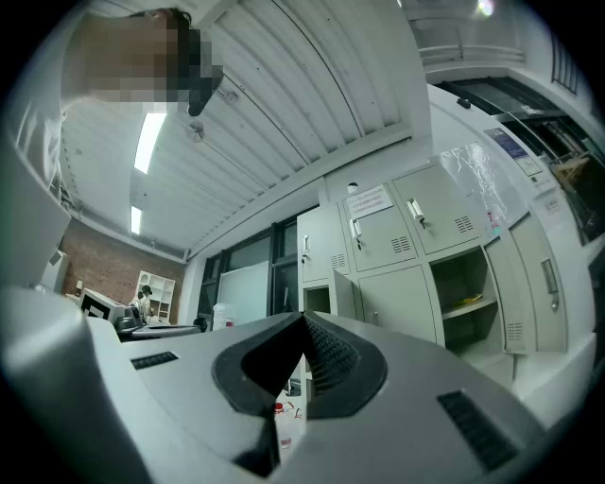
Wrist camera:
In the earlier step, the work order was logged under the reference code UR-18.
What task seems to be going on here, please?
Probably using or tidying the lockers

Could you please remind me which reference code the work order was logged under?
The work order was logged under the reference code UR-18.

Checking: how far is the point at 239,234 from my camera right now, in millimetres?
Roughly 2537 mm

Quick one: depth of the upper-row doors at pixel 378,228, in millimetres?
Roughly 615 mm

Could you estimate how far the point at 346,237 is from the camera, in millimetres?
Roughly 693 mm

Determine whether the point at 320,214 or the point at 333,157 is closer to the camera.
The point at 320,214

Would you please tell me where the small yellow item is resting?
The small yellow item is on a shelf inside an open compartment of the grey metal cabinet.

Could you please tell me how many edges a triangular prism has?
Nine edges

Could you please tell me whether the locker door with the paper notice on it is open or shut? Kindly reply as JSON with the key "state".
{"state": "shut"}

